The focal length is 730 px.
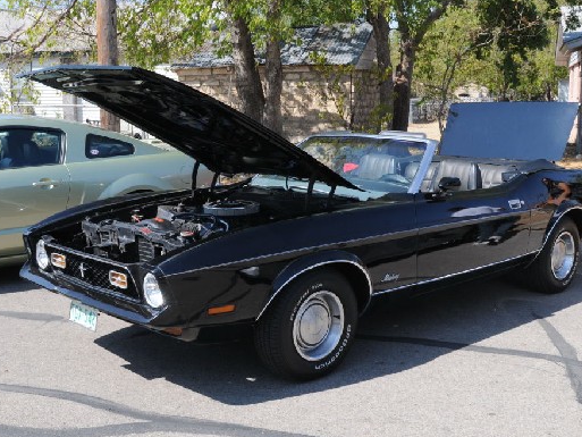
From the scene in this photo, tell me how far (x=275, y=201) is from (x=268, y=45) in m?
8.38

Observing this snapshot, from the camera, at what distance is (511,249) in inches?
230

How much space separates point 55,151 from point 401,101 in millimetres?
11408

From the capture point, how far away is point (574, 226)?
21.9 feet

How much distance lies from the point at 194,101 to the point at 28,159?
3.17 m

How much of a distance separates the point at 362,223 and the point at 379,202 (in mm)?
384

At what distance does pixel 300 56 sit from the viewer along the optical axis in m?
18.0

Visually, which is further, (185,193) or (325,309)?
(185,193)

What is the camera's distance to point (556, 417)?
405cm

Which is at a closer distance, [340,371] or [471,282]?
[340,371]

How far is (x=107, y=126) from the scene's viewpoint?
10137 mm

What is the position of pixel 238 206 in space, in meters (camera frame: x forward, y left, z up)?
(5.09, 0.36, 0.09)

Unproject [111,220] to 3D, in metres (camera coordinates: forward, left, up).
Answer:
(5.04, 1.22, -0.02)

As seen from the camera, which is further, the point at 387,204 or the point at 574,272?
the point at 574,272

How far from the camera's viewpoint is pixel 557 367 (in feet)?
15.8

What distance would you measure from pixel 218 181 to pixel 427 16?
9462mm

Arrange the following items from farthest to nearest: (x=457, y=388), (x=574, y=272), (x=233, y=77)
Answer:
1. (x=233, y=77)
2. (x=574, y=272)
3. (x=457, y=388)

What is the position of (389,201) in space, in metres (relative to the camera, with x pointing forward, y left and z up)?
(5.06, -0.68, 0.12)

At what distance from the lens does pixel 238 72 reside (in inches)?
538

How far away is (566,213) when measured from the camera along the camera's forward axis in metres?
6.55

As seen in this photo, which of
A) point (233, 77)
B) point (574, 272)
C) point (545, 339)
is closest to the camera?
point (545, 339)

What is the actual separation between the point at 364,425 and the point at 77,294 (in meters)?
1.91

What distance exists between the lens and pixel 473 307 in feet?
20.5
